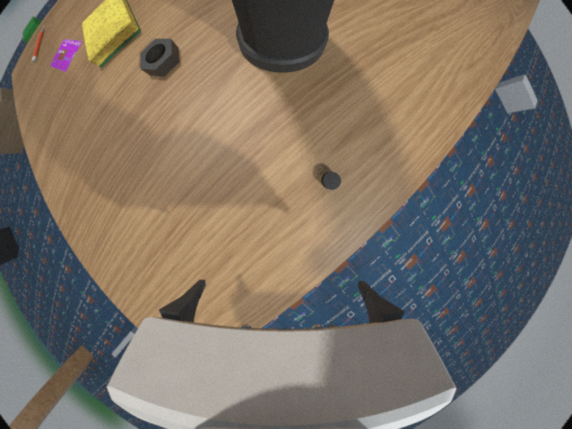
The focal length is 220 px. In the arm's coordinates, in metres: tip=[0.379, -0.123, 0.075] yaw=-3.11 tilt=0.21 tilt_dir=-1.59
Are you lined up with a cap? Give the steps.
Cap: at (330, 180)
Where the gripper would land: (281, 252)
Offset right in the image ≈ 0.043 m
Offset up in the image ≈ 0.070 m
Image right, in the arm's axes = (cos(yaw), sin(yaw)) = (cos(-3.11), sin(-3.11)) = (-1.000, -0.032)
Image up, in the arm's axes = (-sin(yaw), cos(yaw)) = (0.032, -1.000)
Move = offset right * image right + offset up * image up = 0.043 * (-1.000, -0.032) + 0.070 * (0.032, -1.000) = (-0.041, -0.071) m
Goal = tip + move = (0.379, -0.123) + (-0.041, -0.071) = (0.338, -0.194) m
Length of the move = sqrt((-0.041)^2 + (-0.071)^2) = 0.082 m
Lined up (within 0.02 m)? 0.082 >= 0.02, so no
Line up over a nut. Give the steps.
Nut: at (155, 53)
Where the gripper would land: (281, 252)
Offset right in the image ≈ -0.140 m
Offset up in the image ≈ 0.216 m
Image right, in the arm's axes = (cos(yaw), sin(yaw)) = (cos(-3.11), sin(-3.11)) = (-1.000, -0.032)
Image up, in the arm's axes = (-sin(yaw), cos(yaw)) = (0.032, -1.000)
Move = offset right * image right + offset up * image up = -0.140 * (-1.000, -0.032) + 0.216 * (0.032, -1.000) = (0.147, -0.212) m
Goal = tip + move = (0.379, -0.123) + (0.147, -0.212) = (0.526, -0.335) m
Length of the move = sqrt(0.147^2 + (-0.212)^2) = 0.258 m
Lined up before moving (within 0.02 m)? 0.258 >= 0.02, so no
